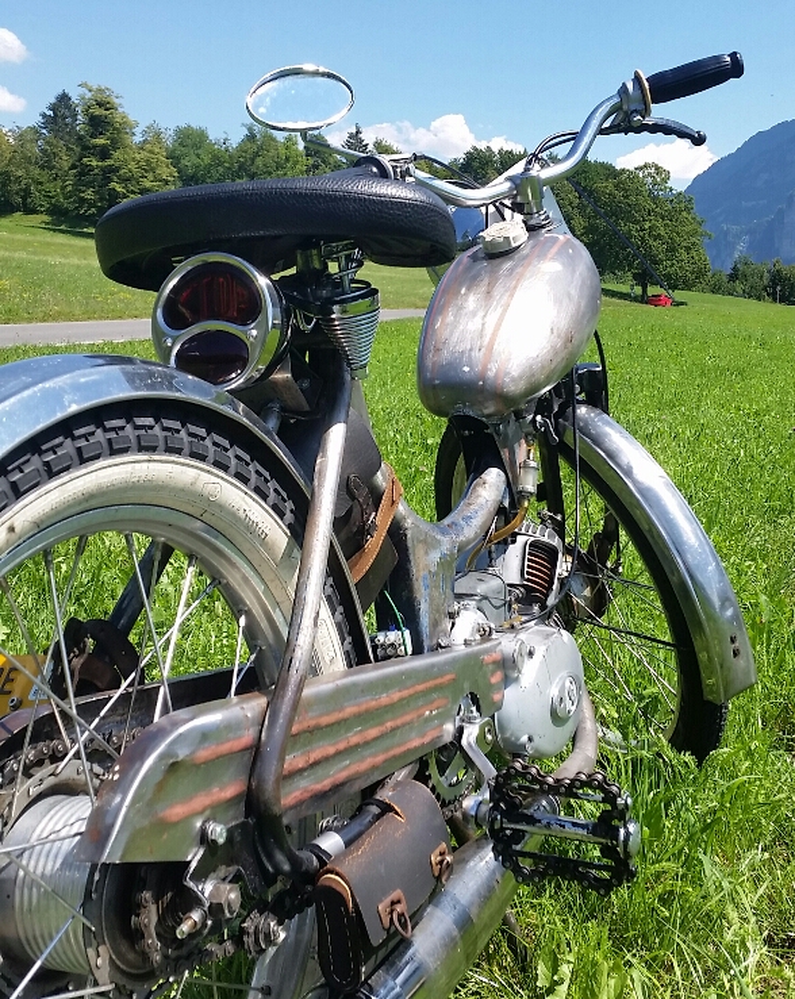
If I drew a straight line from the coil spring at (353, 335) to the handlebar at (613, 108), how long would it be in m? 0.6
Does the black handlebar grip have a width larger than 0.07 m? no
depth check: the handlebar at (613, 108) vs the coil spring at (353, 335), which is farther handlebar
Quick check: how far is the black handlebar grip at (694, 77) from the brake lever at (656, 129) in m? 0.1
